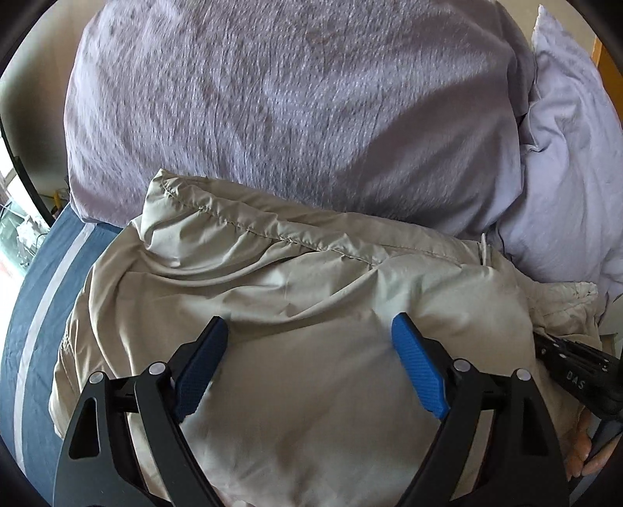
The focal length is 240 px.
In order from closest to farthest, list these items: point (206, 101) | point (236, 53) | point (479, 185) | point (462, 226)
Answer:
point (236, 53) → point (206, 101) → point (479, 185) → point (462, 226)

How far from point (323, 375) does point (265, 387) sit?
0.028m

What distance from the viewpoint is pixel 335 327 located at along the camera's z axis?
0.394ft

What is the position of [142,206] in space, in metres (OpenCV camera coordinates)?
(-0.187, -0.052, 0.218)

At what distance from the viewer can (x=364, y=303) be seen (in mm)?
130

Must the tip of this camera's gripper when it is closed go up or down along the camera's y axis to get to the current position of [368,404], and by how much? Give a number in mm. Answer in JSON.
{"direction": "down", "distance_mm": 36}

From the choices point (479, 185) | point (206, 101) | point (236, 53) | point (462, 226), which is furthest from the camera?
point (462, 226)

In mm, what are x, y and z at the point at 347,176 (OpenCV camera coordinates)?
(30, -60, 179)

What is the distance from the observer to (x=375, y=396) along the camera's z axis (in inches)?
3.77

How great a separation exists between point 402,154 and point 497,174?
0.125 metres

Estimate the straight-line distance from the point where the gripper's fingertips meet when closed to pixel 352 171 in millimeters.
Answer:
112

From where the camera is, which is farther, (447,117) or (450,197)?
(450,197)

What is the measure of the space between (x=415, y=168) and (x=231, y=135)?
149 mm

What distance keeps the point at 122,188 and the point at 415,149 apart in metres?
0.299

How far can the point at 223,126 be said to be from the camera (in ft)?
0.520

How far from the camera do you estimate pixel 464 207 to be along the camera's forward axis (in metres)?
0.204

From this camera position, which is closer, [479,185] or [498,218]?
[479,185]

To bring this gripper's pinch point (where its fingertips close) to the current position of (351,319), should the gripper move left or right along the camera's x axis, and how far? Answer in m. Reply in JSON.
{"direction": "right", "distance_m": 0.023}

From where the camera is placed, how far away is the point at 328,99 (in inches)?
5.59

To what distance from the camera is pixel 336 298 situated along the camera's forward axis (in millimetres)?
126

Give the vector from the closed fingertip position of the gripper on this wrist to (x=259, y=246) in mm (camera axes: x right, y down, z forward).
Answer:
(-28, -38, 5)

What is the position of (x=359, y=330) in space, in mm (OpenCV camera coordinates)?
(26, 41, 120)

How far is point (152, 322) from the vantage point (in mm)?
113

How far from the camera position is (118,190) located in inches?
8.10

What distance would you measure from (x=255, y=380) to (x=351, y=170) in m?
0.155

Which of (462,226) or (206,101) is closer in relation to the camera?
(206,101)

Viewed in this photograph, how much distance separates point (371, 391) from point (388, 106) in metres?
0.177
